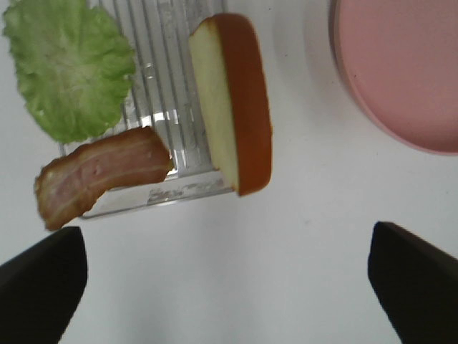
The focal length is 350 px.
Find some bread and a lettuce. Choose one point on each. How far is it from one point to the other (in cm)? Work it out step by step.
Bread: at (223, 43), depth ≈ 17.5 cm
Lettuce: at (74, 57), depth ≈ 27.2 cm
Difference in the image plane ≈ 11.7 cm
Depth difference = 27.2 − 17.5 = 9.7 cm
Total distance = √(difference in the image plane² + depth difference²) = √(11.7² + 9.7²) = 15.2 cm
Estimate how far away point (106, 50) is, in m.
0.284
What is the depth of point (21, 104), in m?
0.296
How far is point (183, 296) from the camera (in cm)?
33.1
